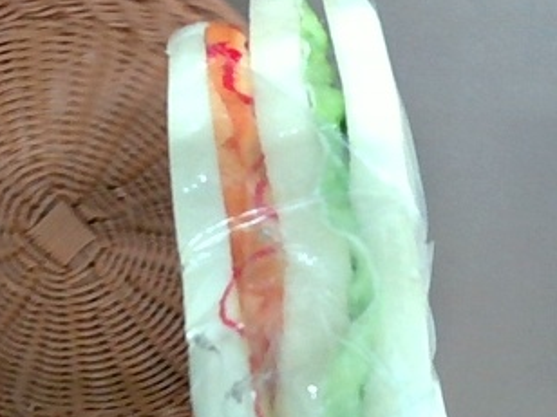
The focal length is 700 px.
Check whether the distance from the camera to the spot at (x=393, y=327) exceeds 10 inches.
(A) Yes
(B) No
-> B
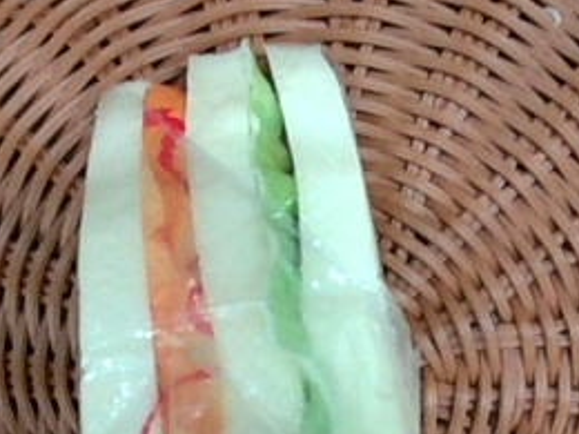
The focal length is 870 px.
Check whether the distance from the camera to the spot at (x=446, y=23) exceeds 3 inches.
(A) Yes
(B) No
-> A
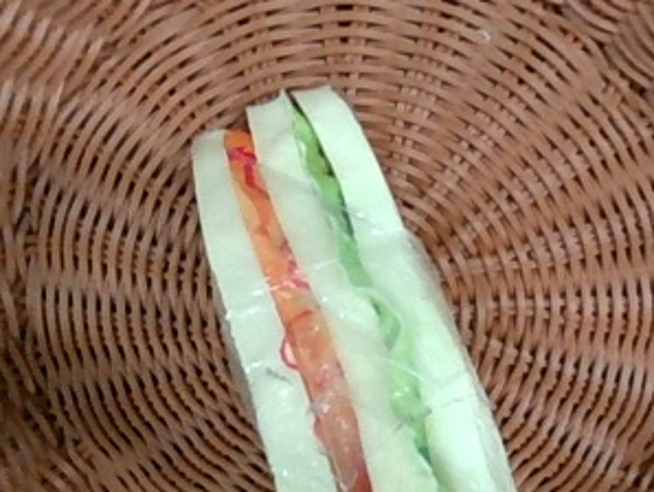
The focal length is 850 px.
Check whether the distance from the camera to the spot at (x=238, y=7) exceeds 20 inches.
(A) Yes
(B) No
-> B
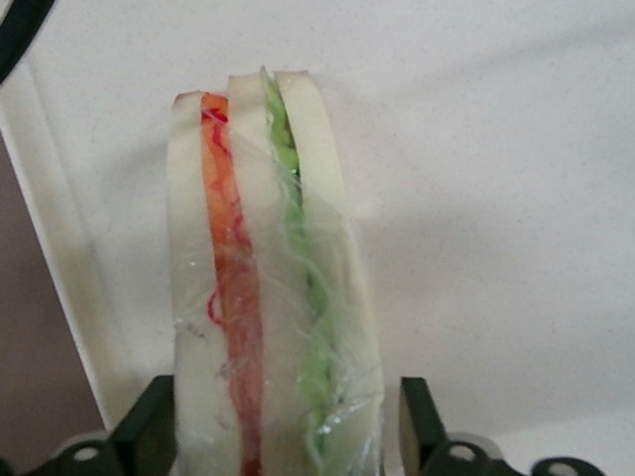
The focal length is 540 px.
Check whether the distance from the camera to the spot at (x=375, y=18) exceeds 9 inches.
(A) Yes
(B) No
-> B
